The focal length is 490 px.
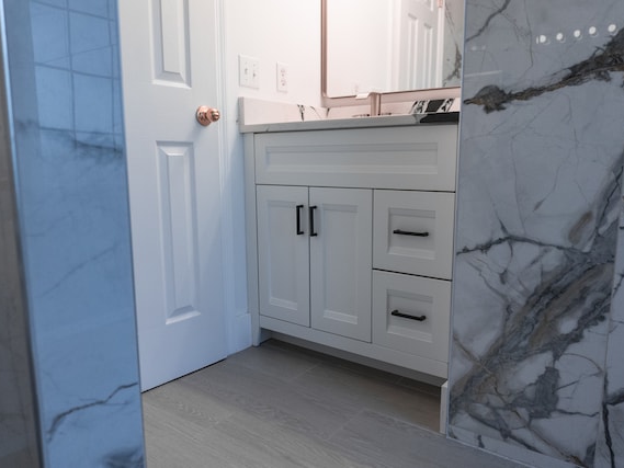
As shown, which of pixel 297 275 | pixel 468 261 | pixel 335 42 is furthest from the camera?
pixel 335 42

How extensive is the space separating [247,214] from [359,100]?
747 millimetres

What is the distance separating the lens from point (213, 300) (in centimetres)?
183

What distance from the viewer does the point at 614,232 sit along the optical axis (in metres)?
1.03

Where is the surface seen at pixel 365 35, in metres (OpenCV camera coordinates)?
(0.24, -0.87, 2.17)

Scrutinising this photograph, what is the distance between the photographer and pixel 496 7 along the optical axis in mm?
1113

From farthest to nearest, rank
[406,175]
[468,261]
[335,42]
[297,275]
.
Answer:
[335,42] > [297,275] > [406,175] > [468,261]

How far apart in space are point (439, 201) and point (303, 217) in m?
0.52

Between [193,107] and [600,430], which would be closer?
[600,430]

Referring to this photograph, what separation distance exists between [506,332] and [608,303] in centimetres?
24

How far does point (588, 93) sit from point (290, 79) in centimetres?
131

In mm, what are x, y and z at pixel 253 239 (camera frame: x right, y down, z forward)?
(-226, 21, 1937)

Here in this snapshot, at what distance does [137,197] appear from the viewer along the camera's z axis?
1559 mm

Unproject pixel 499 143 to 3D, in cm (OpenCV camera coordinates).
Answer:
(44, -21, 115)

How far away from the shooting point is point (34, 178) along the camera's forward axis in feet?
1.98

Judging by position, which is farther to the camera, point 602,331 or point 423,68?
point 423,68

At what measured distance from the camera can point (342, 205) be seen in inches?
66.2

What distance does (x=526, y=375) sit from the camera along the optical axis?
118cm

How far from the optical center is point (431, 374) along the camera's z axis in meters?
1.56

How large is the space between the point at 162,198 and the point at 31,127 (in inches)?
41.3

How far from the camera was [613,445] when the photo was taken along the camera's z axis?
1.09 m

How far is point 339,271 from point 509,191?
0.72 meters

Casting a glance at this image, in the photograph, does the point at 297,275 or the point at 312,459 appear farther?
the point at 297,275
